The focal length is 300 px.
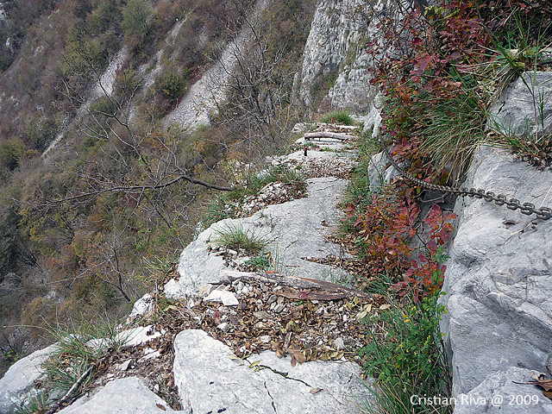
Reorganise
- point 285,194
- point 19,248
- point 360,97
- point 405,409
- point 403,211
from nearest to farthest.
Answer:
point 405,409
point 403,211
point 285,194
point 360,97
point 19,248

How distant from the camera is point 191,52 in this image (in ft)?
91.3

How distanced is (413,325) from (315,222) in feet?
7.64

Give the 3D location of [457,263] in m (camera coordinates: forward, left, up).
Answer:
(1.63, -0.97, -0.30)

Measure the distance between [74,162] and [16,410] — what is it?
75.5 ft

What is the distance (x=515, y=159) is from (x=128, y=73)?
3037 cm

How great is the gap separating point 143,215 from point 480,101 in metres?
9.46

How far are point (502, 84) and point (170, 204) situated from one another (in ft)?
30.5

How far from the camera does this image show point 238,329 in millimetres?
2438

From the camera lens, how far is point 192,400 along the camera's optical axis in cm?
187

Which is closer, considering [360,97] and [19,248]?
[360,97]

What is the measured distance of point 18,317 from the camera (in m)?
17.5

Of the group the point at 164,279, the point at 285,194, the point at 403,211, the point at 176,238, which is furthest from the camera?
the point at 176,238

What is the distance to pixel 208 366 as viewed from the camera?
2094 millimetres

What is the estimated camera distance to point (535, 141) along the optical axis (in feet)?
5.65

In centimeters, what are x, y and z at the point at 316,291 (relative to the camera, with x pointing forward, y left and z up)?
(274, -36, -76)

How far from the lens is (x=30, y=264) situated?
68.6 ft

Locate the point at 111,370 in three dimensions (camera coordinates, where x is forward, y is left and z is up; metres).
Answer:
(2.30, 1.24, -1.24)

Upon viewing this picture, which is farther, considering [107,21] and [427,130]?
[107,21]

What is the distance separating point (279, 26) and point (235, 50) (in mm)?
14269

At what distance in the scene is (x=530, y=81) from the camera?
1.95 meters

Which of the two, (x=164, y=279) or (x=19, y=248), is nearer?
(x=164, y=279)

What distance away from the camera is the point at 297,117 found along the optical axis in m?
10.9
